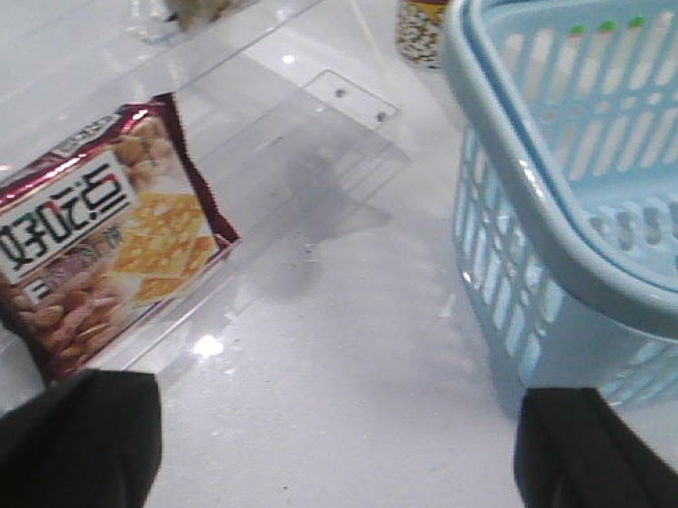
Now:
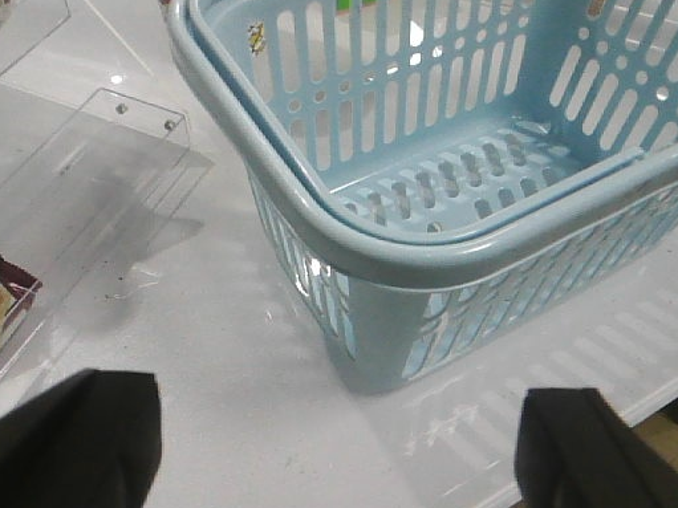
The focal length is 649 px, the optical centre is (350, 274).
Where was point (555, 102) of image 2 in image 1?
out of view
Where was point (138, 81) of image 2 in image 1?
[360, 70]
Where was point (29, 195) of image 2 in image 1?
[242, 157]
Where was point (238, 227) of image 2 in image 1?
[424, 227]
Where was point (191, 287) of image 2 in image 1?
[371, 274]
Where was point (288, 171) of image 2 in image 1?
[538, 185]
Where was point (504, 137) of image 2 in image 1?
out of view
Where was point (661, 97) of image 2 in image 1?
out of view
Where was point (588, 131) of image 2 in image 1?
out of view
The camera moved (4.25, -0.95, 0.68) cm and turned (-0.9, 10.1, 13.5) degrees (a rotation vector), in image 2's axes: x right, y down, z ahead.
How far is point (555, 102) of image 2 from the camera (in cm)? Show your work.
Match in image 1: out of view, so can't triangulate
Estimated depth ≈ 52.9 cm
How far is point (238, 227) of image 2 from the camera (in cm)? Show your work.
Match in image 1: (424, 227)
Lens distortion: small
Corrected for the turn = (424, 227) rotated by (0.9, -10.1, -13.5) degrees = (296, 214)
Parallax in x = 296 - 238 = 58 px
Pixels from centre = 296 - 350 = -54 px
Depth = (focal length · move right - pixels from centre · move ahead) / parallax = (649 · 4.25 - (-54) · 0.68) / 58 = (2758.25 - (-36.72)) / 58 = 2794.97 / 58 = 48.2 cm
